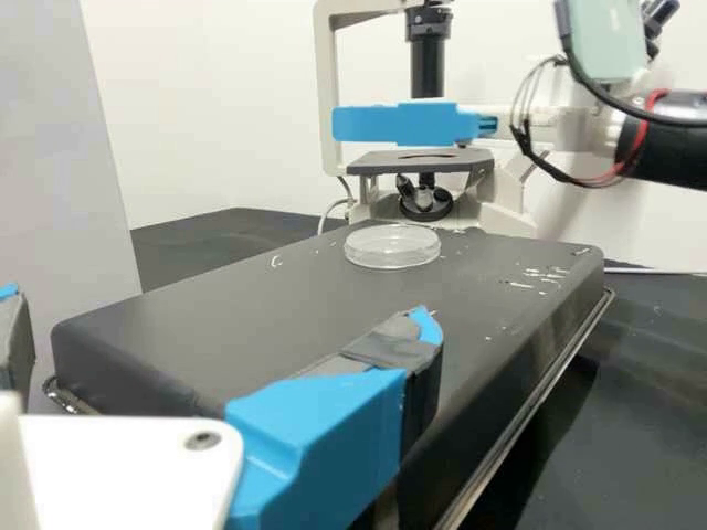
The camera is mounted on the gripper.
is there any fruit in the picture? no, there's no fruit in view.
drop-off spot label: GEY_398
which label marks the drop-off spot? the drop-off spot is labelled GEY_398.
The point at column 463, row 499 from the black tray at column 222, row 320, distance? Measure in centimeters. 15.8
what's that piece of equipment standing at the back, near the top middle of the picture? it looks like a microscope.
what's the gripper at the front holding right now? nothing, it's empty
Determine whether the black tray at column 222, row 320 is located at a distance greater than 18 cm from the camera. Yes
